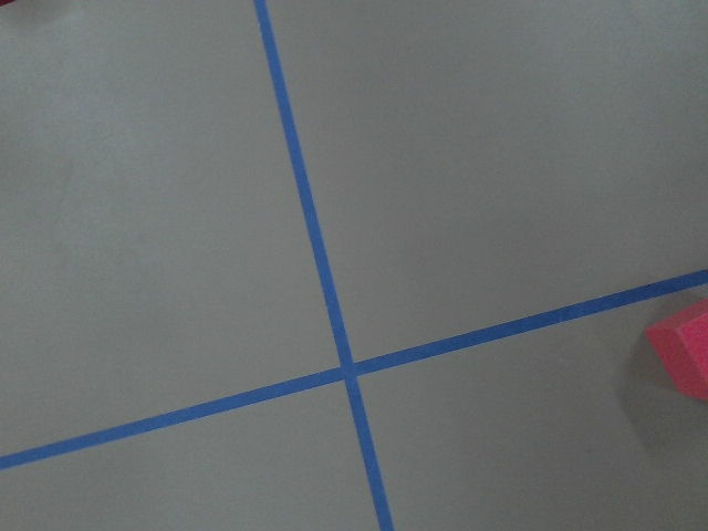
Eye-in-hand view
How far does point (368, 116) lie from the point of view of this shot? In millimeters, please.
It's 411 mm away.
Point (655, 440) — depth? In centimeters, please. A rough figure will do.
Somewhere near 36 cm.
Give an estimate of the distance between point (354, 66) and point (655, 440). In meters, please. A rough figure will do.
roughly 0.36 m
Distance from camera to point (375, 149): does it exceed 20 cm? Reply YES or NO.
YES.
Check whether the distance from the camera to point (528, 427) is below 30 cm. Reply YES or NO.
NO.
